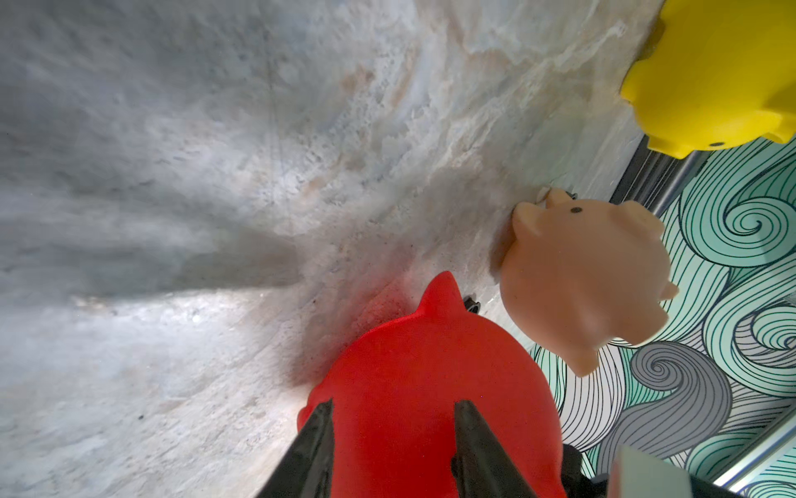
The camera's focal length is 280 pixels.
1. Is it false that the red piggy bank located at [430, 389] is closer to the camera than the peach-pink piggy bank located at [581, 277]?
No
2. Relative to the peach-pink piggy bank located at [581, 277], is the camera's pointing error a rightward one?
No
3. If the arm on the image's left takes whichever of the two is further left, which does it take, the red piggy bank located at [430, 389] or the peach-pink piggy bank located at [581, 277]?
The red piggy bank
